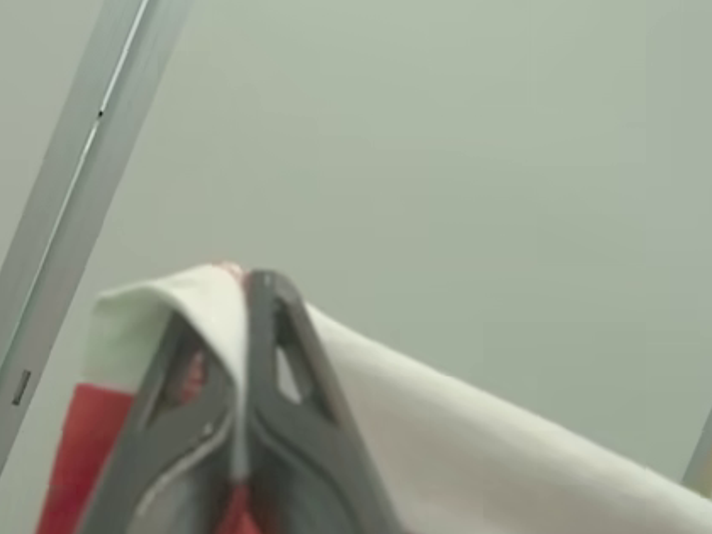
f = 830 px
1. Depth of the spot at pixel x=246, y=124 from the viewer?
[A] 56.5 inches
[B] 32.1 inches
B
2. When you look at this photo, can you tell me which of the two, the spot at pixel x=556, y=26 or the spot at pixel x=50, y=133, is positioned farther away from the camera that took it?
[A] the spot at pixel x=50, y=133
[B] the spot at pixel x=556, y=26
B
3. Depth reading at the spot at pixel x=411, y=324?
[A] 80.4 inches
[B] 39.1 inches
B
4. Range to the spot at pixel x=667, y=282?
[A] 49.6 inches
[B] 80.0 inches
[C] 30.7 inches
A
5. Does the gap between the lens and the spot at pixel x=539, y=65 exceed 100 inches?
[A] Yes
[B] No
B
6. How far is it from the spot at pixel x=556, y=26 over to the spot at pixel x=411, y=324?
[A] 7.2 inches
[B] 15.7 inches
B
